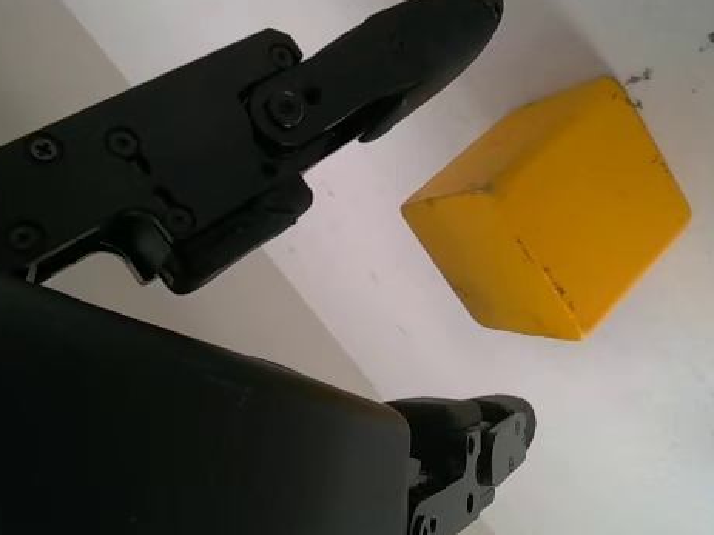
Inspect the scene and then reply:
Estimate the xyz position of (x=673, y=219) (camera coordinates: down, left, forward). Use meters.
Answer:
(-0.013, -0.084, 0.160)

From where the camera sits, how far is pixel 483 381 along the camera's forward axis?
1.198ft

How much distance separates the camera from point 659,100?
0.148 metres

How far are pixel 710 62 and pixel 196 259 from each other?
11.9 centimetres

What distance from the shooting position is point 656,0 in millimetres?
132

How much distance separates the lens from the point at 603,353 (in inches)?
9.47

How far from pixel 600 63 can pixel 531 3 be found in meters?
0.025

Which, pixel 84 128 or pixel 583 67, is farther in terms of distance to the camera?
pixel 583 67

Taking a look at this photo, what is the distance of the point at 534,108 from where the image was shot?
0.175 meters

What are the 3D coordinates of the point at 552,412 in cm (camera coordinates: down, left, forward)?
(7.5, -10.1, 31.3)

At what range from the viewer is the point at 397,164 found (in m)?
0.274

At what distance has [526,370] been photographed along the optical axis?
30.7 centimetres

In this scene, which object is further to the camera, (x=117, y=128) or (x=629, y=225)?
(x=629, y=225)

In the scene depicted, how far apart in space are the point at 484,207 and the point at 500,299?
1.42 inches

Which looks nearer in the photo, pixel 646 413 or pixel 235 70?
pixel 235 70

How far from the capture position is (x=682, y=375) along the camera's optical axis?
208mm
